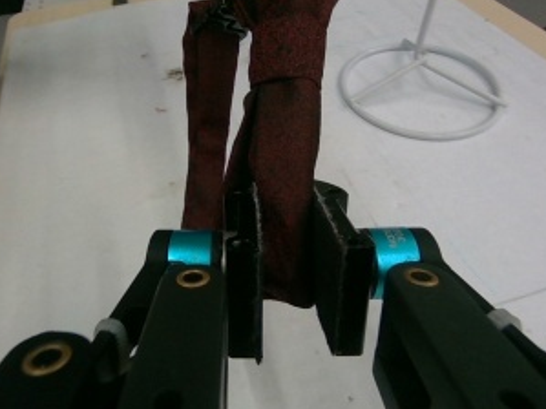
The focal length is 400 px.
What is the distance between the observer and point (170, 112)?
0.345 meters

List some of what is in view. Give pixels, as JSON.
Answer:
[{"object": "tie", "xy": [283, 146]}]

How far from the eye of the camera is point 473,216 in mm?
275

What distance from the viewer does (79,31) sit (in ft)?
1.445

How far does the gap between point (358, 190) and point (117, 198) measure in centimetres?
17.4

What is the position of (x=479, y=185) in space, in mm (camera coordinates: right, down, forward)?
(145, -14, 292)

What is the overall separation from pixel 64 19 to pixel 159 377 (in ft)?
1.777

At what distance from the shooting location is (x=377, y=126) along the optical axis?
0.331 meters

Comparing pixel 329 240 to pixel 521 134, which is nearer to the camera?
pixel 329 240

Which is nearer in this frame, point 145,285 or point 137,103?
point 145,285

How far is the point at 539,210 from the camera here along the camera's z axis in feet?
0.912

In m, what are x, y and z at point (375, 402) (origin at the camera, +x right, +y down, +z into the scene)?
(0.050, 0.098, 0.201)

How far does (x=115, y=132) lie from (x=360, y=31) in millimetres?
277

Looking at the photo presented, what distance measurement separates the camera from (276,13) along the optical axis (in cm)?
8.0

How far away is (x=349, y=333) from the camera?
83 millimetres

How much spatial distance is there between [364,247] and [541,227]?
0.247 meters

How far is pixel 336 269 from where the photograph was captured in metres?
0.079

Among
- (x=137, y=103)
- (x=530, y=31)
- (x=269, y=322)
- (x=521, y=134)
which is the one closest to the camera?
(x=269, y=322)
